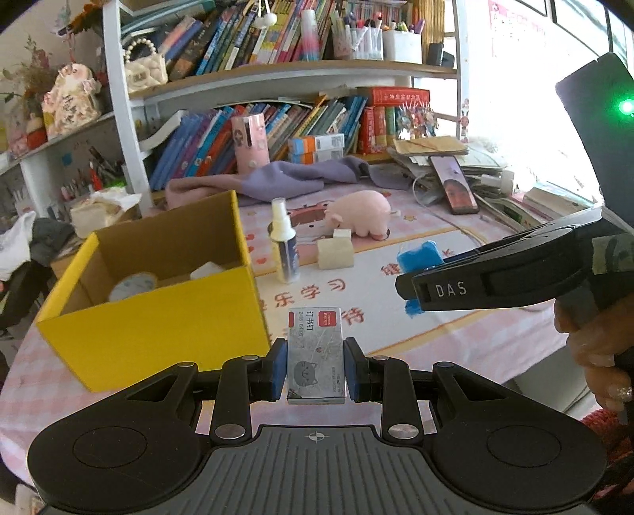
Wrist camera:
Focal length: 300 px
Q: Depth check: which is nearer the camera, the spot at pixel x=513, y=150 or the spot at pixel x=296, y=47?
A: The spot at pixel x=296, y=47, it seems.
Q: Depth check: which is nearer the camera, the spot at pixel x=118, y=303 or the spot at pixel x=341, y=290?
A: The spot at pixel x=118, y=303, it seems.
Q: Depth check: which is nearer the camera, the spot at pixel x=126, y=262 or the spot at pixel x=310, y=452?
A: The spot at pixel x=310, y=452, it seems.
Q: Along the viewing direction, how far away is the spot at pixel x=252, y=492?
A: Roughly 4.2 cm from the viewpoint.
Q: The spot at pixel x=513, y=150 and the spot at pixel x=118, y=303: distance?
A: That's roughly 140.8 cm.
Q: How far from the spot at pixel x=296, y=47 is the spot at pixel x=341, y=290?
A: Somewhere around 66.3 cm.
Q: distance from the spot at pixel x=126, y=262 to the spot at pixel x=252, y=492?
A: They're about 45.6 cm apart.
